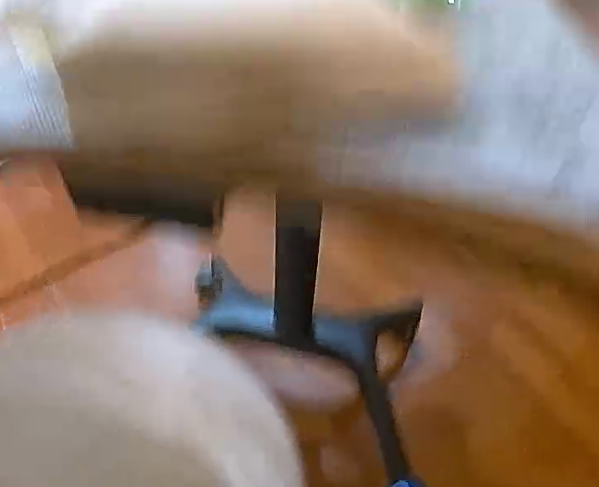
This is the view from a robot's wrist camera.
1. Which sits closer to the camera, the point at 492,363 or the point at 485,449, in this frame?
point at 485,449
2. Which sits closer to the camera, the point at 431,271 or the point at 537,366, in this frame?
point at 537,366
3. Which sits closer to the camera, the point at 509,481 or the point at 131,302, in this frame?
point at 509,481
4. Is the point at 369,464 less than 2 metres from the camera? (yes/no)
Yes.
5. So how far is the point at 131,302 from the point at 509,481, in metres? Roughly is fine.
0.79
